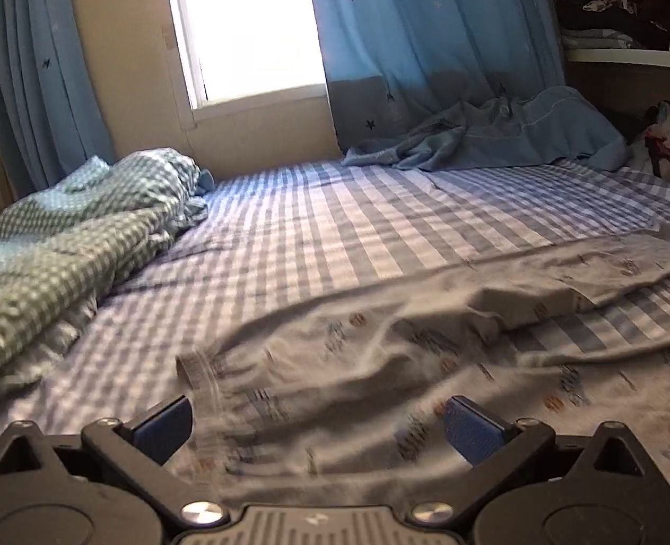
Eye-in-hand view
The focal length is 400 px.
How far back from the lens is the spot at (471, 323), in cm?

~34.2 centimetres

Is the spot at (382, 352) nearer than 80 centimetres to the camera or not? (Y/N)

Y

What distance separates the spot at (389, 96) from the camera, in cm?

~134.3 centimetres

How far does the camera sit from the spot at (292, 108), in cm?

~130.3 centimetres

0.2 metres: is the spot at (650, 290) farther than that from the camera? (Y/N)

Y

